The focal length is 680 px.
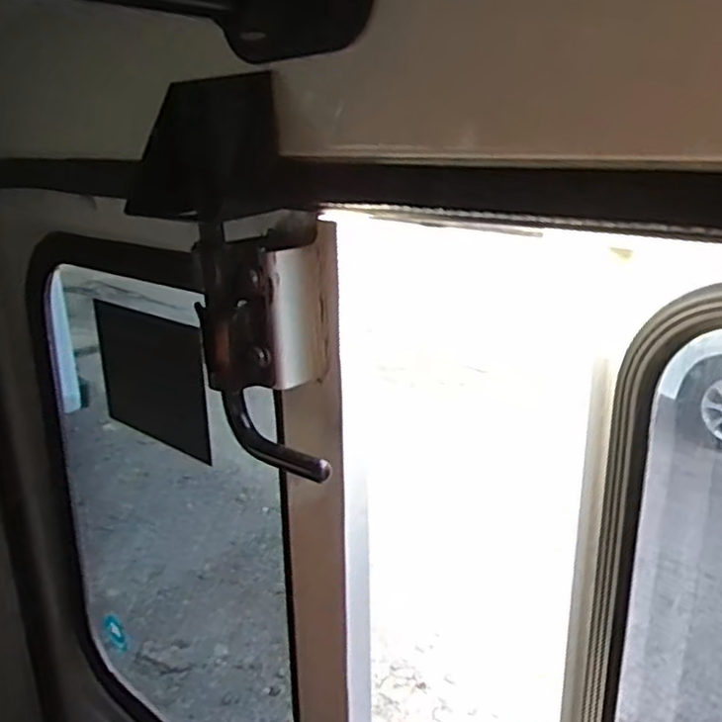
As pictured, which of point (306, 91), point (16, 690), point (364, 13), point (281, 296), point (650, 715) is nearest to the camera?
point (364, 13)

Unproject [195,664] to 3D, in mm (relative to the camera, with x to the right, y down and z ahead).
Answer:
(-645, 1180, 2663)

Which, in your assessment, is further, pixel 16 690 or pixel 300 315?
pixel 16 690

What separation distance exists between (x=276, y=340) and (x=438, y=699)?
8.402ft

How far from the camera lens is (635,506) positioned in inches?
16.33

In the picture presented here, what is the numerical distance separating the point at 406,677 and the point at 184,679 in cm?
84.2

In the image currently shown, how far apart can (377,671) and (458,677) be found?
1.004 feet

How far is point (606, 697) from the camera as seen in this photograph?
1.518ft

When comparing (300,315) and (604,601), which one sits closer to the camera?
(300,315)

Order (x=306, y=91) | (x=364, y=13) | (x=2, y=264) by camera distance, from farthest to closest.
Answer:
(x=2, y=264), (x=306, y=91), (x=364, y=13)

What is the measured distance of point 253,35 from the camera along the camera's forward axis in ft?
0.739

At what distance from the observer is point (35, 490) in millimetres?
648

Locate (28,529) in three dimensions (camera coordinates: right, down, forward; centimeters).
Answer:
(-32.1, 16.2, 65.9)

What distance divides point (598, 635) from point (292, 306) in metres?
0.325

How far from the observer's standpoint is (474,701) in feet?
8.143

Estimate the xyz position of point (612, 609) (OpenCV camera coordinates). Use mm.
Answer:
(164, 162, 445)

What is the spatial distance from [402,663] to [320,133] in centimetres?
273.0

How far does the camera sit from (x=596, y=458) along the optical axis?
0.422 metres

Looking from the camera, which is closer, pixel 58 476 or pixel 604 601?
pixel 604 601

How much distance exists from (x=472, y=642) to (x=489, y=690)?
19.3 centimetres

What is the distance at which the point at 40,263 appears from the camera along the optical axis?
53.1cm

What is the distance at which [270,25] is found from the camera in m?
0.220

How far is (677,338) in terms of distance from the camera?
36.6 cm
